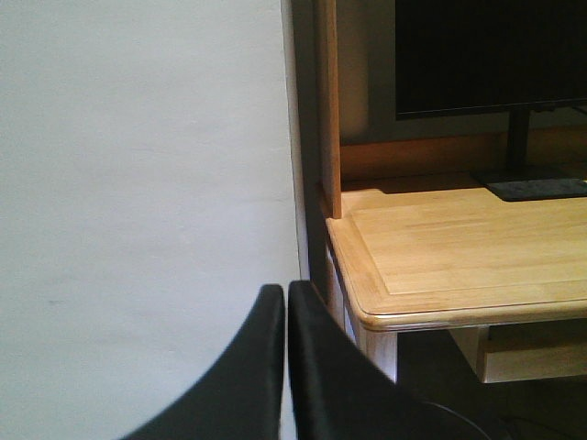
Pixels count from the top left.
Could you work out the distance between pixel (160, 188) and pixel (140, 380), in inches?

16.0 inches.

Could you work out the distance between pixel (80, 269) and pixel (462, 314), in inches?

25.6 inches.

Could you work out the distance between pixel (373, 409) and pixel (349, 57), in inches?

38.0 inches.

